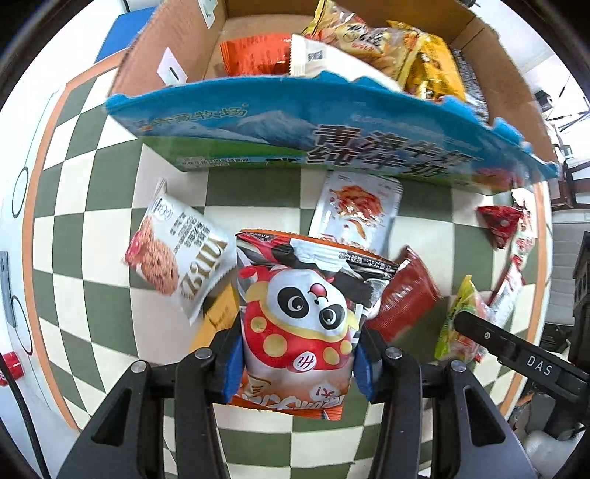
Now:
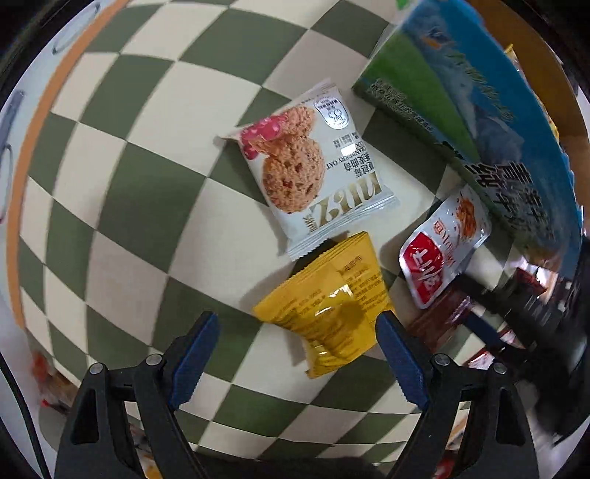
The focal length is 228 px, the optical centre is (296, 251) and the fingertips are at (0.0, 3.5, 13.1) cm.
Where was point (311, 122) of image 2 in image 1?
[151, 227]
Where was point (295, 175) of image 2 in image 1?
[160, 269]
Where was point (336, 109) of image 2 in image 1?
[163, 206]
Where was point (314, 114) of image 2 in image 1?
[151, 219]
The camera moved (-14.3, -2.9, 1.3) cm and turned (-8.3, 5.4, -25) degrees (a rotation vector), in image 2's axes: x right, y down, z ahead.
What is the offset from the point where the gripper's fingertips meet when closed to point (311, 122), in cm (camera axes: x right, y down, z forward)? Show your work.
Same point in image 1: (151, 227)
Lens distortion: too large to triangulate
Estimated depth ≈ 12.4 cm
Right of the camera ≈ 0.9 cm
Down from the camera ≈ -7.9 cm
From the fingertips = (right, down, depth) - fingertips = (0.9, -7.9, 12.4) - (0.0, 3.5, 13.1) = (0.9, -11.4, -0.7) cm
Between the fingers? no
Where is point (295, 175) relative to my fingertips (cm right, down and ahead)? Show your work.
Same point in image 1: (160, 269)
Lens distortion: too large to triangulate
Estimated depth ≈ 13.0 cm
Right of the camera ≈ -0.1 cm
Down from the camera ≈ -4.5 cm
From the fingertips = (right, down, depth) - fingertips = (-0.1, -4.5, 13.0) - (0.0, 3.5, 13.1) = (-0.1, -8.0, -0.1) cm
Between the fingers? no
